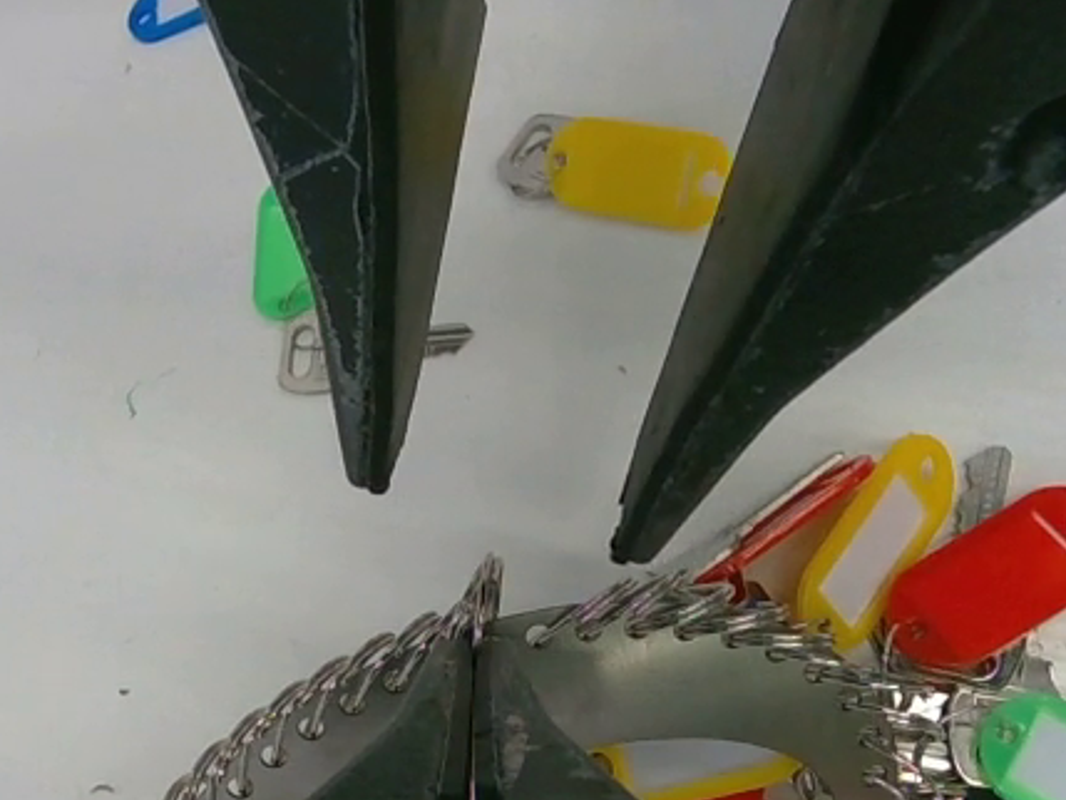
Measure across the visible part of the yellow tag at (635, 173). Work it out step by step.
Actual size ≈ 2.2 cm
Edge pixels: (628, 220), (644, 125)
Apparent size = √((644 − 628)² + (220 − 125)²) = 96 px
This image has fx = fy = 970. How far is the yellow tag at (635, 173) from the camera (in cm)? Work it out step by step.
Depth = focal length × actual size / apparent size = 970 × 2.2 / 96 = 22.2 cm
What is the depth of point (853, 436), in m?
0.208
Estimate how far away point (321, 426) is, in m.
0.248
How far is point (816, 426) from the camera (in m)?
0.211
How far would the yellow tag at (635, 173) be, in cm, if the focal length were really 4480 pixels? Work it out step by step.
Depth = focal length × actual size / apparent size = 4480 × 2.2 / 96 = 102.7 cm
